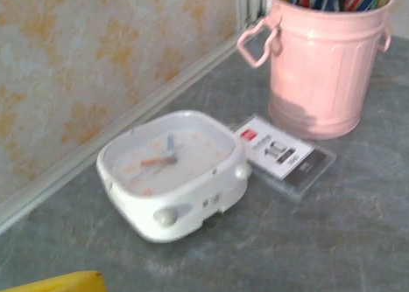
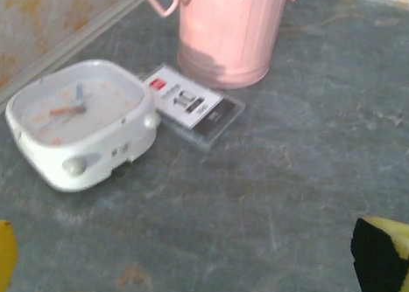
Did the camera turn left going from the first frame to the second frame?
No
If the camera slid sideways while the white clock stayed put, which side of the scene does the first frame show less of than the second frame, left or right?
Right
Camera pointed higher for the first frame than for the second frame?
Yes
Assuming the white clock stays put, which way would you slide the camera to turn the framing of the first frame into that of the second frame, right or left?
Right
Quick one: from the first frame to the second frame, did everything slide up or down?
Up
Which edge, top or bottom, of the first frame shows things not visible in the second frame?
Top
